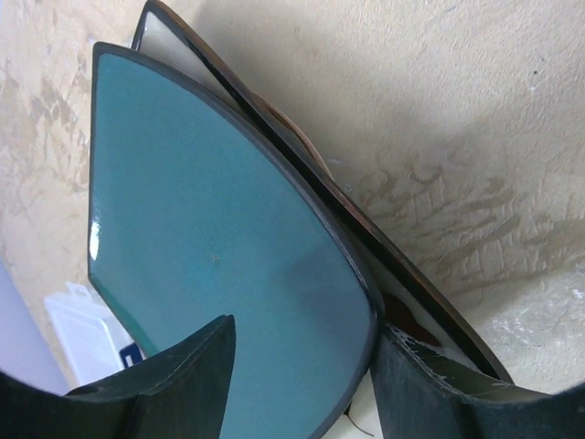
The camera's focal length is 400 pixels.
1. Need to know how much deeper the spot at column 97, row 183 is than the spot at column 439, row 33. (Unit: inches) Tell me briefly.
Approximately 3.3 in.
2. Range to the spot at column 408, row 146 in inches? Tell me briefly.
Maybe 6.2 in.
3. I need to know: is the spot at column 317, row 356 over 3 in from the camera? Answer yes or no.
yes
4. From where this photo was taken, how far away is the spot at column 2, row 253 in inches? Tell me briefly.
Maybe 24.7 in.
